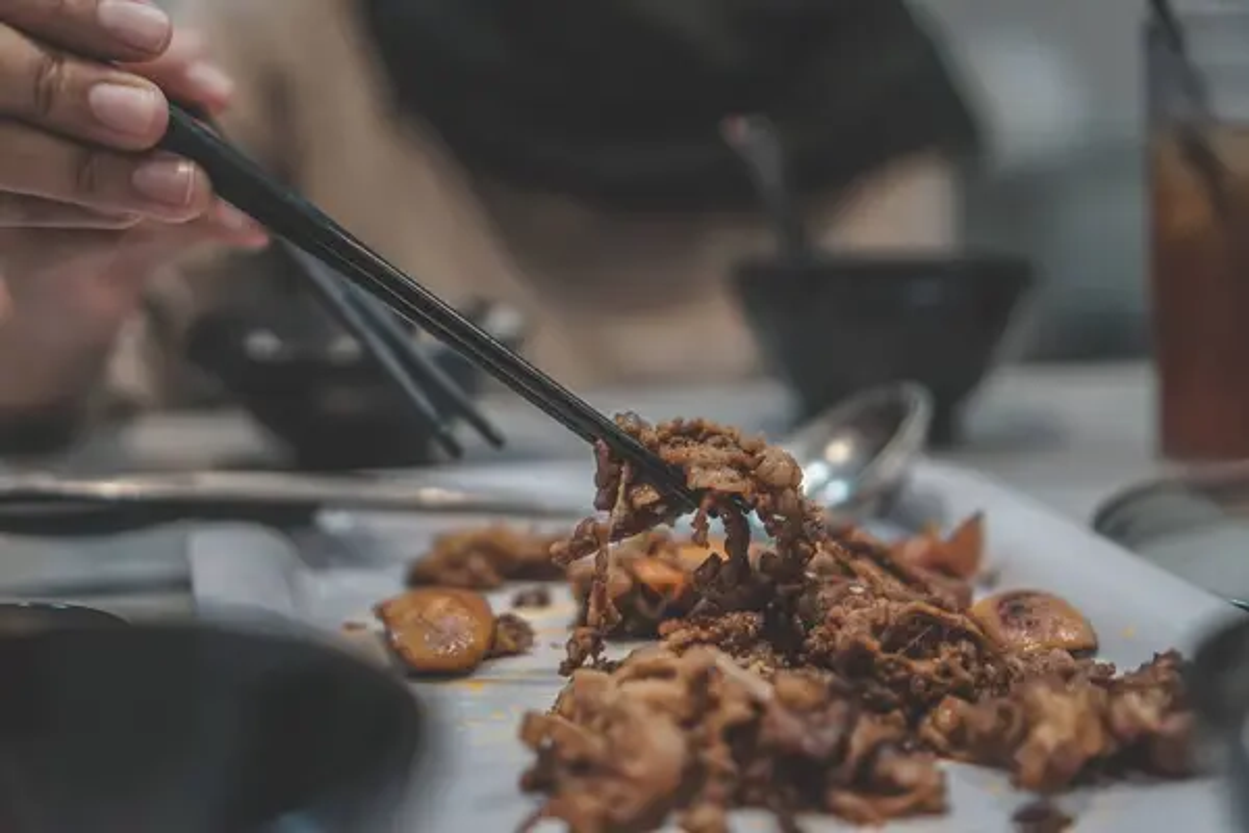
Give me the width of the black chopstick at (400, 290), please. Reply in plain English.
That'd be about 0.8 cm.

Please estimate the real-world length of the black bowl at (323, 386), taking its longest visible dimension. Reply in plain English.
My estimate is 10.2 cm.

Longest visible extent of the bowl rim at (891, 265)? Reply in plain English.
11.4 cm or so.

